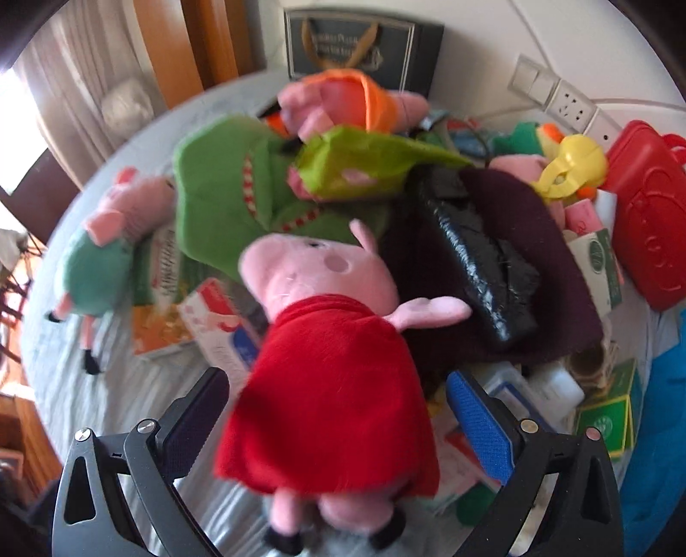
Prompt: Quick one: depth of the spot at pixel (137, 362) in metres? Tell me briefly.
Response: That's 0.206 m.

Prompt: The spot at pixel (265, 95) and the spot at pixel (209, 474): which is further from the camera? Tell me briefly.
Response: The spot at pixel (265, 95) is the more distant one.

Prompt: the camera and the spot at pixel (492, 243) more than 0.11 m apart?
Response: yep

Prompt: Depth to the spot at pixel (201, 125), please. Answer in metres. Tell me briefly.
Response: Its depth is about 0.374 m.

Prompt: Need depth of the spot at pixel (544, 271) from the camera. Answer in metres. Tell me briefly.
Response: I'd estimate 0.137 m.

